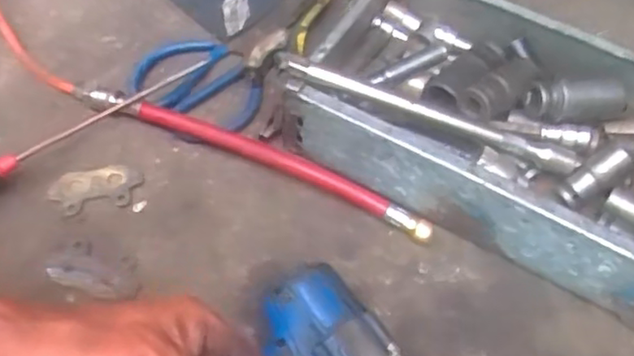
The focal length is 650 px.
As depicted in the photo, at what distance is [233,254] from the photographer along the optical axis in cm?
50.7

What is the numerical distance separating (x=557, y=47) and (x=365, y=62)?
0.165 meters

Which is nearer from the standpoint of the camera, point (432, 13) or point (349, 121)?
point (349, 121)

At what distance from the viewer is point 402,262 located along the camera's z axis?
0.509m

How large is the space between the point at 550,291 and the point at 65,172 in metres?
0.402

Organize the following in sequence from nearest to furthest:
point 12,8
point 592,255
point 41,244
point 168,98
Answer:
point 592,255, point 41,244, point 168,98, point 12,8

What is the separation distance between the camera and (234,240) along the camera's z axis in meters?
0.513

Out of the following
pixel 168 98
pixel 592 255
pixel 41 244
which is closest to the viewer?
pixel 592 255

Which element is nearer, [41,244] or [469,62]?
[41,244]

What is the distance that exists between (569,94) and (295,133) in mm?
224

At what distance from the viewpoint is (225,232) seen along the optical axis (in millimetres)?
516

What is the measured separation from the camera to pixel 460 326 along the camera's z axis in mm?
483

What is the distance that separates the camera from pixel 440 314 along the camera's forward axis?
488 mm

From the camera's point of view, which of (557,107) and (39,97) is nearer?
(557,107)

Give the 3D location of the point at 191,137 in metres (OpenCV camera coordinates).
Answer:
(-0.107, -0.034, 0.555)

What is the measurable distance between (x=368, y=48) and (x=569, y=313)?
28.0 cm

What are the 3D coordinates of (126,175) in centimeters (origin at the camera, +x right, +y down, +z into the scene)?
(-15.7, -0.2, 53.6)

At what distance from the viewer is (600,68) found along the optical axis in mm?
559

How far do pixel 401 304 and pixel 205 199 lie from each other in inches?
7.00

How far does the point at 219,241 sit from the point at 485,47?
288 mm

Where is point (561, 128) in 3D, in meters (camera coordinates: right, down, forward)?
(0.199, -0.040, 0.530)

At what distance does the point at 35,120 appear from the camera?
0.574 metres

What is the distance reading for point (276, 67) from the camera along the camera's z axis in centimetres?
59.5
